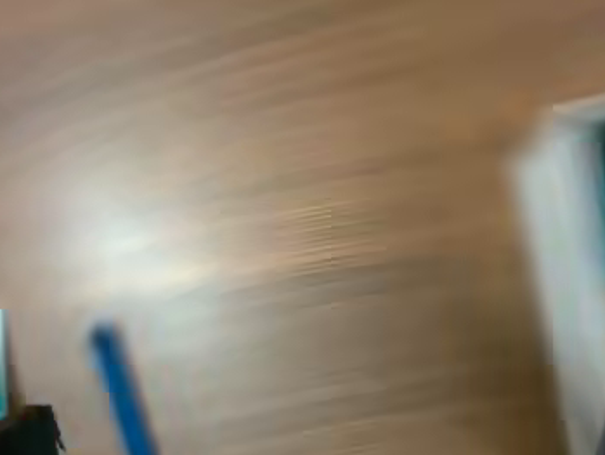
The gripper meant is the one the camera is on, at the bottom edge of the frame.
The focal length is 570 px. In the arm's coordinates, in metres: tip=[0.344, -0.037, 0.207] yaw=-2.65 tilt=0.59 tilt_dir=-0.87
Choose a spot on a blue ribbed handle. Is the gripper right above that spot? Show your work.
Blue ribbed handle: at (110, 351)
Spot straight below the gripper: (385, 343)
Gap right in the image ~ -0.163 m
Gap up in the image ~ -0.008 m
Image right, in the arm's axes = (cos(yaw), sin(yaw)) = (cos(-2.65), sin(-2.65)) = (-0.882, -0.472)
Image up, in the arm's axes = (-sin(yaw), cos(yaw)) = (0.472, -0.882)
Move = gap right * image right + gap up * image up = -0.163 * (-0.882, -0.472) + (-0.008) * (0.472, -0.882) = (0.140, 0.084) m
Target = tip + move = (0.344, -0.037) + (0.140, 0.084) = (0.484, 0.047) m
Distance to move = sqrt(0.140**2 + 0.084**2) = 0.163 m
Lined up (within 0.02 m)? 0.163 >= 0.02, so no
